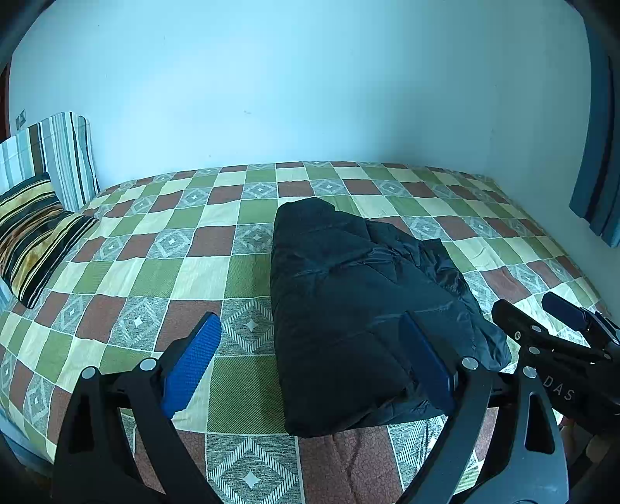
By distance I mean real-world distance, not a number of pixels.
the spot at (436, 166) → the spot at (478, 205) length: 13.2 inches
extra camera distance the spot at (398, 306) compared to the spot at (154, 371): 6.3 inches
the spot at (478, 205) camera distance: 25.8 inches
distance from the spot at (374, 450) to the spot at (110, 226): 31.5 inches
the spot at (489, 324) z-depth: 8.5 inches
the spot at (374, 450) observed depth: 7.1 inches
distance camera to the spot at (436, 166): 35.7 inches
